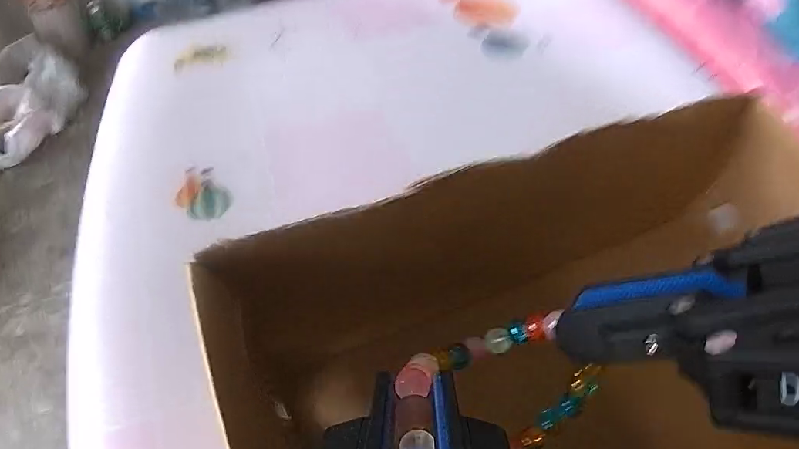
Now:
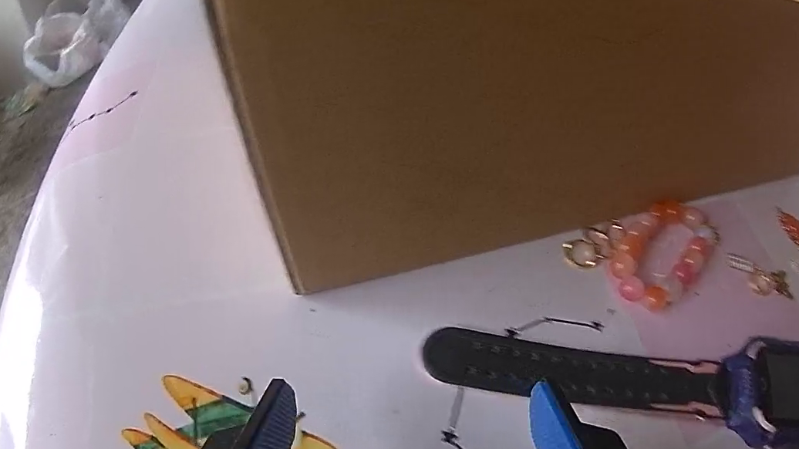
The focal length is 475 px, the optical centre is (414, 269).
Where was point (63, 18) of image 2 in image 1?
[4, 90]
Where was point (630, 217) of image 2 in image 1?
out of view
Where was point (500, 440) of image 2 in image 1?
out of view
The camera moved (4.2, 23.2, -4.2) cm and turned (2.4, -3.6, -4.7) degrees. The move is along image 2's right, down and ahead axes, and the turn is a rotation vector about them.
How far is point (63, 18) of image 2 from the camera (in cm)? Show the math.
Match in image 1: (4, 90)
Lens distortion: too large to triangulate
Depth by eye ≈ 101.2 cm
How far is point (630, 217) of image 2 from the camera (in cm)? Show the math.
Match in image 1: out of view, so can't triangulate
Depth by eye ≈ 18.8 cm
